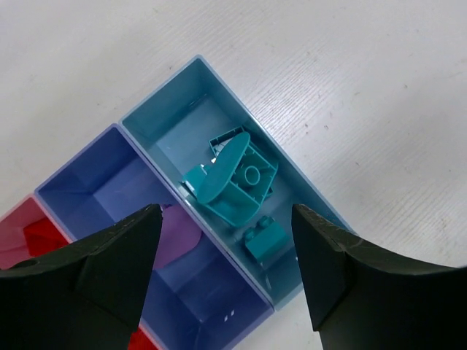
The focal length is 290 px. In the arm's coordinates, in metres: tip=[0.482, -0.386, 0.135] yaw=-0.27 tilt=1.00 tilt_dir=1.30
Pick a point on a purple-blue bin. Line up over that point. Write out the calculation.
Purple-blue bin: at (203, 305)
Where the gripper would land: (227, 210)
Error right in the picture ≈ -0.024 m
Error up in the picture ≈ -0.086 m
Picture right, in the arm's axes = (cos(yaw), sin(yaw)) = (cos(-0.27), sin(-0.27)) = (0.964, -0.267)
Picture up, in the arm's axes = (-sin(yaw), cos(yaw)) = (0.267, 0.964)
Move = error right * picture right + error up * picture up = -0.024 * (0.964, -0.267) + (-0.086) * (0.267, 0.964) = (-0.046, -0.076) m
Target = tip + move = (0.482, -0.386) + (-0.046, -0.076) = (0.436, -0.462) m
Length of the move = sqrt((-0.046)^2 + (-0.076)^2) = 0.089 m
Lined up before moving (within 0.02 m)? 0.089 >= 0.02, so no
